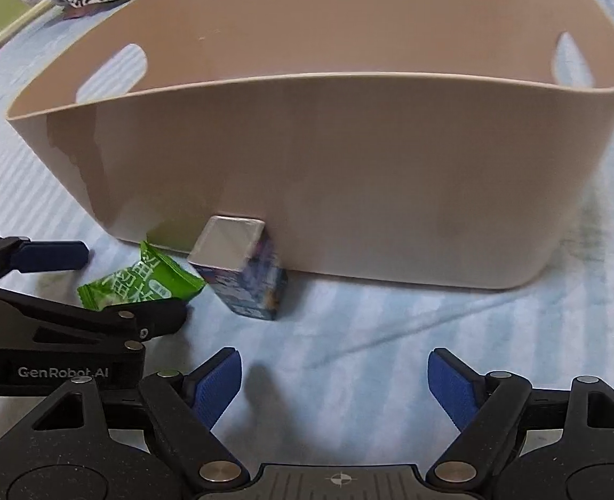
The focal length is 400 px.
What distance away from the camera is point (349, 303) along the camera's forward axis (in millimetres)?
182

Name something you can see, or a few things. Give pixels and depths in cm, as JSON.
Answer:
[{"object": "packet", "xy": [139, 286], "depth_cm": 19.4}]

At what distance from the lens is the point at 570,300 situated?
157 millimetres

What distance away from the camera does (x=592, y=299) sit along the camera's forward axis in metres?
0.154

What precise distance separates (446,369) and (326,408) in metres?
0.064

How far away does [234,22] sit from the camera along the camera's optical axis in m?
0.282

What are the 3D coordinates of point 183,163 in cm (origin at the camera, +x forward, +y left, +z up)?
(13.8, 4.5, 3.1)

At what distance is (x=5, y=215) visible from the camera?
0.965 ft

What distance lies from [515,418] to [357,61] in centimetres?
27.9

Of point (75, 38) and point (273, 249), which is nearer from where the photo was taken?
point (273, 249)

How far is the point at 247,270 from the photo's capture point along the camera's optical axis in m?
0.153

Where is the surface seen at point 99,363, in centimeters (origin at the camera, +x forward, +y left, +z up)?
(12.6, 7.6, -4.0)

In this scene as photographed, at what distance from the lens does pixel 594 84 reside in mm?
120

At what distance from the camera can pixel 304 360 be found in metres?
0.171

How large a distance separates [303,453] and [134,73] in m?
0.411

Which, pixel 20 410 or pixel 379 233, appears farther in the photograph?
pixel 20 410

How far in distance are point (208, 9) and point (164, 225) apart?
0.201 m

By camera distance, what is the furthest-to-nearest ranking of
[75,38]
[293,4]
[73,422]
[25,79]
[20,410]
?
[75,38] > [25,79] > [293,4] > [20,410] > [73,422]
